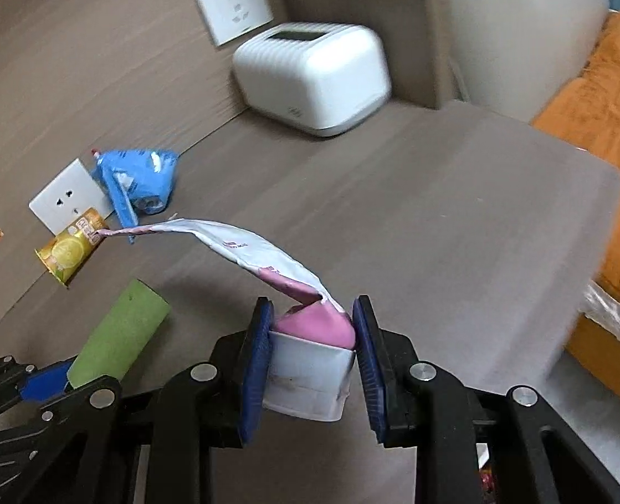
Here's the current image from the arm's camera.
(1) Pixel [396, 5] vs pixel [501, 287], which is nearer the lens?
Solution: Pixel [501, 287].
(2) Tell me how far into the scene pixel [100, 410] sits, measured from the camera.
Solution: 6.5 centimeters.
(3) What's the distance from my viewpoint to pixel [323, 4]?
Solution: 32.0 centimeters.
(4) distance camera pixel [339, 294]
Solution: 23.0 centimeters.
